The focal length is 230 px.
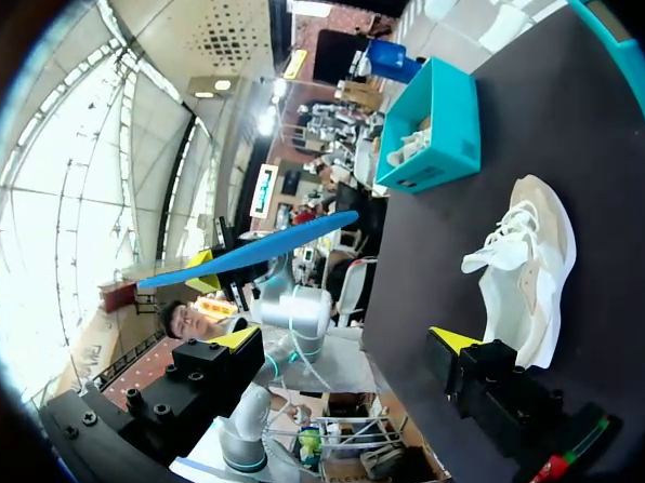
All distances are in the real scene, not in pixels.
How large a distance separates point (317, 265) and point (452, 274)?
2.918 meters

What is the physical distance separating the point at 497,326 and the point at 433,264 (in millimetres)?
335

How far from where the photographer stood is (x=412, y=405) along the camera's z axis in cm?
45.3

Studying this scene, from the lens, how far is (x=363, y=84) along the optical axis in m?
4.537

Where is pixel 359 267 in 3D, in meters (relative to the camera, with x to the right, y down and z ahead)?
(0.250, 0.175, 1.512)

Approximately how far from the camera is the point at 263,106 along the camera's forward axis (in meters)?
5.707

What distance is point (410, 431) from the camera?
1.321 m

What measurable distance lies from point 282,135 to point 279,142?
23.4 cm

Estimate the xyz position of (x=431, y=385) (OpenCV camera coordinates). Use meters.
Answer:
(0.249, 0.342, 0.415)

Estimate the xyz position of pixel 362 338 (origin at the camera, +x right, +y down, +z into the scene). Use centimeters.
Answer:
(17.7, 45.4, 98.1)

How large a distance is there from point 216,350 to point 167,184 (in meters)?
6.672

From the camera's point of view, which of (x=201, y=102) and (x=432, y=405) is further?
(x=201, y=102)

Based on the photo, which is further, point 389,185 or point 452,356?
point 389,185

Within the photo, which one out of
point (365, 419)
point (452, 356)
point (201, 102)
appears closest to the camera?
point (452, 356)

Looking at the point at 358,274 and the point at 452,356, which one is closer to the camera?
the point at 452,356

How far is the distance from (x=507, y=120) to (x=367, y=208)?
64.28 inches

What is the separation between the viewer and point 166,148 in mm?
4587

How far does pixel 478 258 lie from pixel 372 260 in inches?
54.62

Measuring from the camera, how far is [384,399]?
1957mm

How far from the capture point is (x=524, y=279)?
0.171 m

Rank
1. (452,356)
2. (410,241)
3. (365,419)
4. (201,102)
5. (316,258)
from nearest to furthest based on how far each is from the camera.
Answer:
(452,356), (410,241), (365,419), (316,258), (201,102)

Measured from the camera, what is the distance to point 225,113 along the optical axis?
18.272 ft

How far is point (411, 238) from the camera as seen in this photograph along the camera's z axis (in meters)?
0.700
